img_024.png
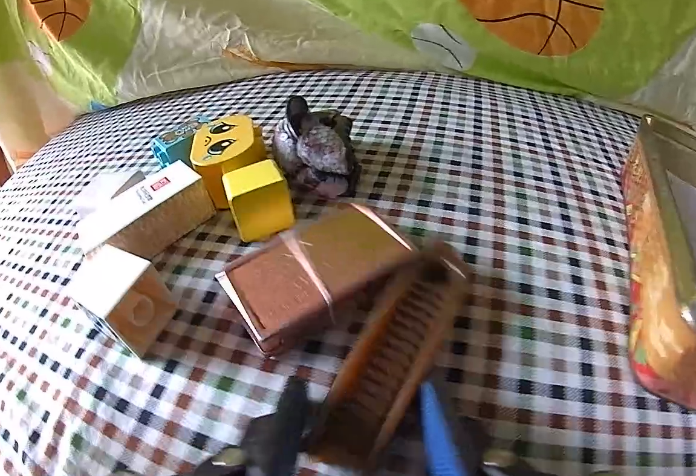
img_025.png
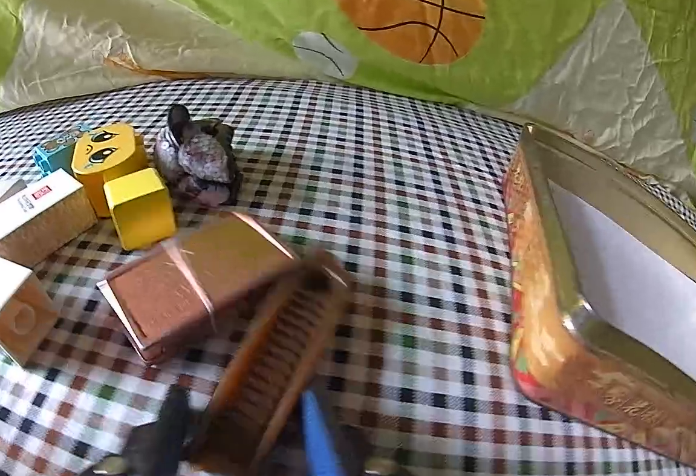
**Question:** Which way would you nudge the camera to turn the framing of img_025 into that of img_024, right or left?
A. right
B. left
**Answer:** B

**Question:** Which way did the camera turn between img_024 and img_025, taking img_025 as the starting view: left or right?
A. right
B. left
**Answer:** B

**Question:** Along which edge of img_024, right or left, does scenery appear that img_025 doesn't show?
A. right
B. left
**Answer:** B

